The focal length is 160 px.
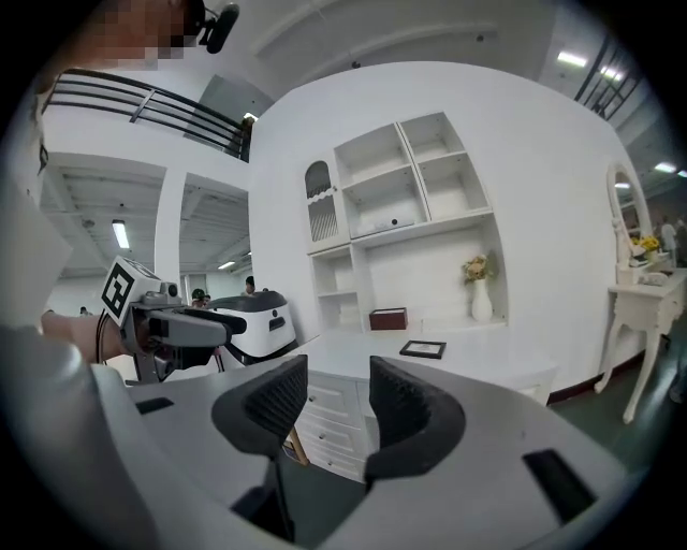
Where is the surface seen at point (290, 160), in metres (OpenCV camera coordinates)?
(-0.487, -1.142, 1.355)

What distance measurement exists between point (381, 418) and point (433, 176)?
108.2 centimetres

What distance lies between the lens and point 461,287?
0.797 meters

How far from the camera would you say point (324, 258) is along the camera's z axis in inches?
42.39

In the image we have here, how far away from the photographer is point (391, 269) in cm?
99.1

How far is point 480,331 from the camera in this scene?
1.834 ft

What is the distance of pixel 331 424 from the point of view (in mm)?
529

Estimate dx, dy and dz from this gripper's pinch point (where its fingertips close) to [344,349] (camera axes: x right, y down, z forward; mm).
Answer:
(25, 277, 596)

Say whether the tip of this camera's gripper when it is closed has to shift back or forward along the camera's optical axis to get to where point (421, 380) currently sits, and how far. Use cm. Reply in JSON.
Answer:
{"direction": "back", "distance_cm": 3.8}

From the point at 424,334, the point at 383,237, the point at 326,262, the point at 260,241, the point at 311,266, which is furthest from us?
the point at 260,241

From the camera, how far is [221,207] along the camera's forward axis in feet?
7.203

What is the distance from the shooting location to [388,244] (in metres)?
0.996

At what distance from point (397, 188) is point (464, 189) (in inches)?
15.71

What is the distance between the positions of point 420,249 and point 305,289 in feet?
2.935

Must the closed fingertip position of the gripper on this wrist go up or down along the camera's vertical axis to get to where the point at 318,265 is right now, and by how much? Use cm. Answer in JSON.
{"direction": "up", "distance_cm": 12.3}

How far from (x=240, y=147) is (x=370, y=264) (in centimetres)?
263.5

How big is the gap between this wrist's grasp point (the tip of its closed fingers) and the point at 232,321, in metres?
0.166

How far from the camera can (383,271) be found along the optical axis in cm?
101.6

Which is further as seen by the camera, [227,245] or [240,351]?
[227,245]

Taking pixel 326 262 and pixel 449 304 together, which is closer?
pixel 449 304

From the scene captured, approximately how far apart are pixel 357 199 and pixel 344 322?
0.860 metres

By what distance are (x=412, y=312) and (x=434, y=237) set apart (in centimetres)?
46.2

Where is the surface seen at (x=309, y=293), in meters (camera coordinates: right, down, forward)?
(-0.242, 0.133, 1.273)

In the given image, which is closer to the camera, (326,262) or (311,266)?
(311,266)

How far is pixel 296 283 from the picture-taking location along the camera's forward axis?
1.342 metres

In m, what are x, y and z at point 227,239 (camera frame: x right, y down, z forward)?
(-2.759, -0.930, 3.447)

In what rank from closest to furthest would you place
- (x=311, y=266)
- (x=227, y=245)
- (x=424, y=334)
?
(x=424, y=334)
(x=311, y=266)
(x=227, y=245)
